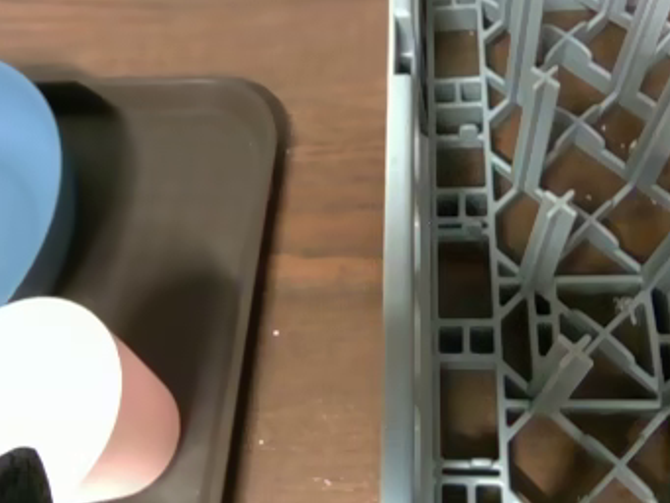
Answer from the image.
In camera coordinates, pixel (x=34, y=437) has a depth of 21.9 cm.
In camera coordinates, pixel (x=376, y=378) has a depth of 29.6 cm.
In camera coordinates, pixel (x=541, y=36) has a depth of 33.9 cm.
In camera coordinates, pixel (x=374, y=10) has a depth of 39.0 cm.
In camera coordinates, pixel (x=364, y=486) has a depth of 27.7 cm.
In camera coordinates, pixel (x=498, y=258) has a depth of 29.2 cm.
